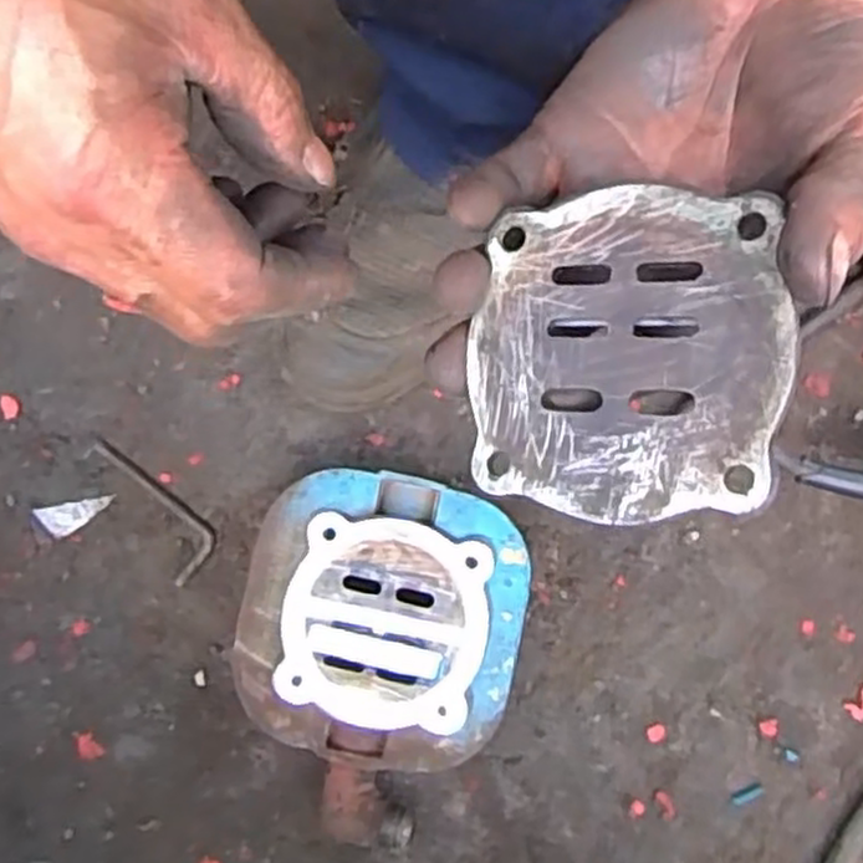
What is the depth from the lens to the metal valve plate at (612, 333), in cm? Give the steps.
Edges: (627, 184), (627, 526)
Actual size parallel to the image plane ~ 8.8 cm
Size in pixels = 526 - 184 = 342 px
Focal length ~ 920 px
Depth = focal length * actual size / size in pixels = 920 * 8.8 / 342 = 23.7 cm
